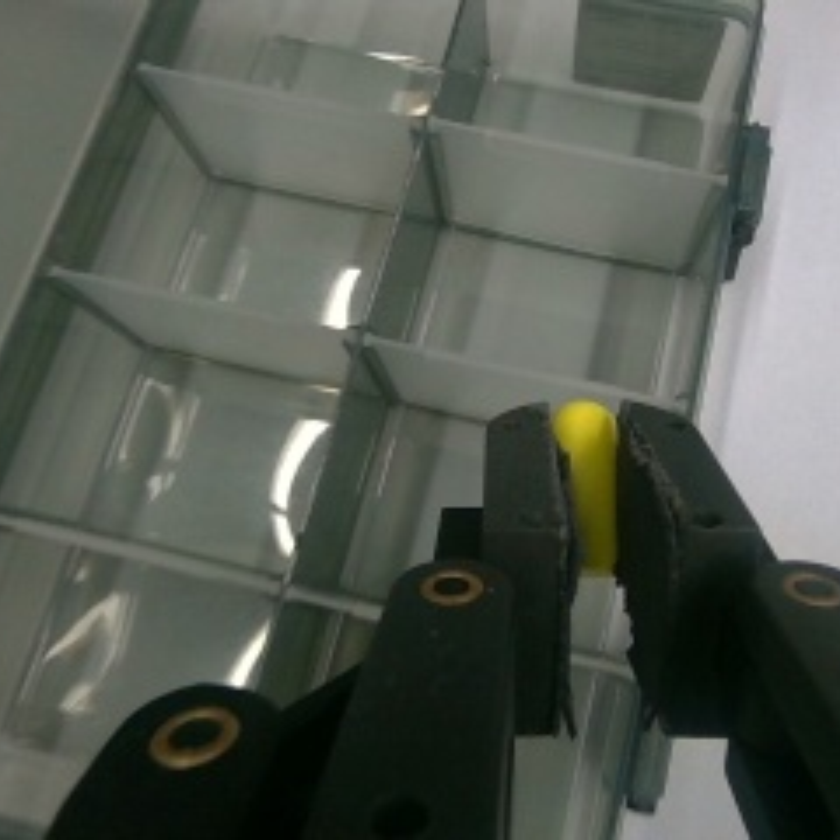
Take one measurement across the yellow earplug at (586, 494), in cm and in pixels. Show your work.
True size: about 2.1 cm
Edge pixels: (586, 400), (586, 568)
Size in pixels = 568 - 400 = 168 px
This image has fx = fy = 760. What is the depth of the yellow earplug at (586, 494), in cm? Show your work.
Distance from the camera = focal length * true size / size in pixels = 760 * 2.1 / 168 = 9.5 cm
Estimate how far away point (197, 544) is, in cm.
17.5
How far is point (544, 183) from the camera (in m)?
0.167
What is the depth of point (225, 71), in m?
0.207
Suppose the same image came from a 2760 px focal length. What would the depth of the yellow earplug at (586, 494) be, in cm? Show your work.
Distance from the camera = focal length * true size / size in pixels = 2760 * 2.1 / 168 = 34.5 cm
